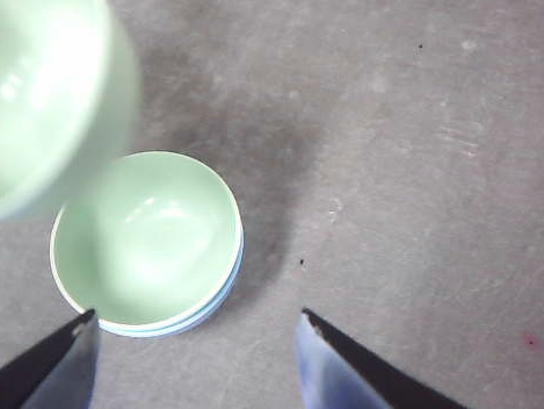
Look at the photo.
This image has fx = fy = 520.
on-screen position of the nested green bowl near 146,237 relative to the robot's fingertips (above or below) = Above
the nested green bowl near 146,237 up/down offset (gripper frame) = Down by 9.5 cm
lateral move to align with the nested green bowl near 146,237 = Left by 4.2 cm
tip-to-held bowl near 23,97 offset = Left by 11.2 cm, up by 2.5 cm, forward by 22.9 cm
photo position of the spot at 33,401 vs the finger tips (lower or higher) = Lower
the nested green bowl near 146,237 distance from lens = 42.7 cm
